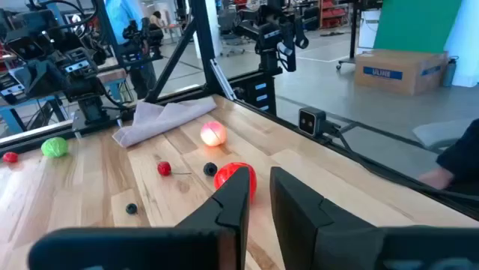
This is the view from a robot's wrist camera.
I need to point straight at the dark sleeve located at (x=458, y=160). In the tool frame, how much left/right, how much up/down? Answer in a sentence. Go 29 centimetres to the right and 9 centimetres down.
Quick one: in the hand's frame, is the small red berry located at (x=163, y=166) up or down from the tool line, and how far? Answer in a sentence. Move the gripper 13 centimetres down.
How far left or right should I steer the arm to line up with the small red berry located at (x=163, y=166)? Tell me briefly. Just about 14 centimetres to the left.
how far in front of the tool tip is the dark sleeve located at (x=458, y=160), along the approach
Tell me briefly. Still 21 centimetres.
